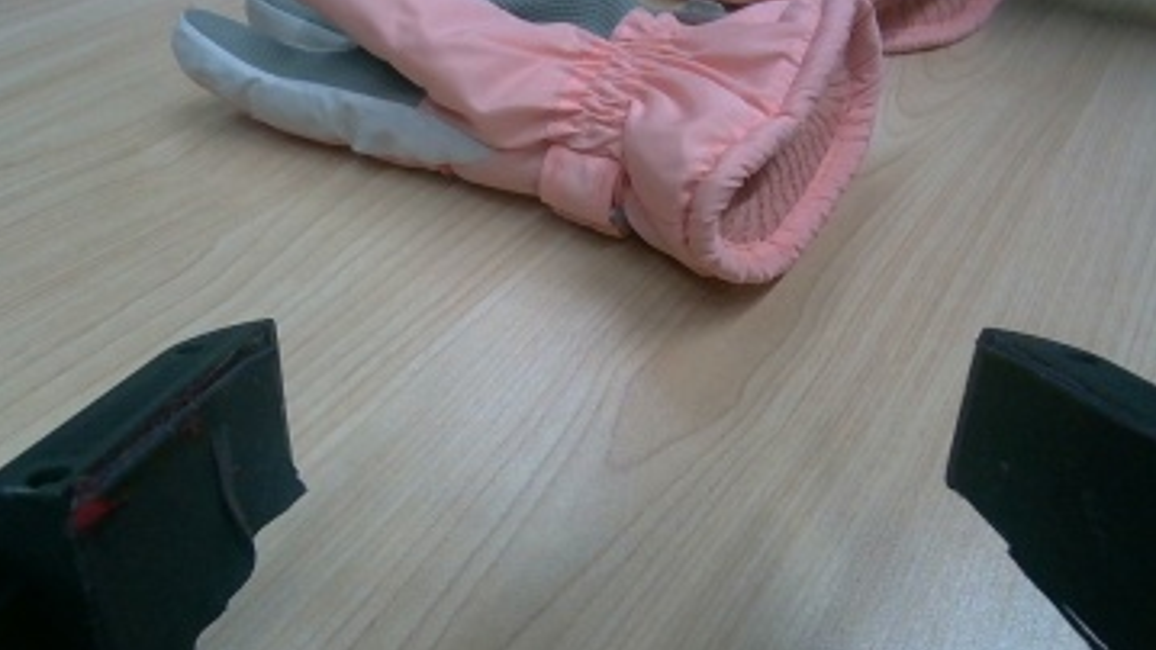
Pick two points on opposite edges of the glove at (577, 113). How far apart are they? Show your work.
True size ~ 20.4 cm
Opposite edges: (191, 75), (867, 142)
Size in pixels = sqrt((867 - 191)**2 + (142 - 75)**2) = 679 px
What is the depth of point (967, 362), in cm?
16.2
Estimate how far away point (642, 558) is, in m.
0.13
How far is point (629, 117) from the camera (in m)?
0.17
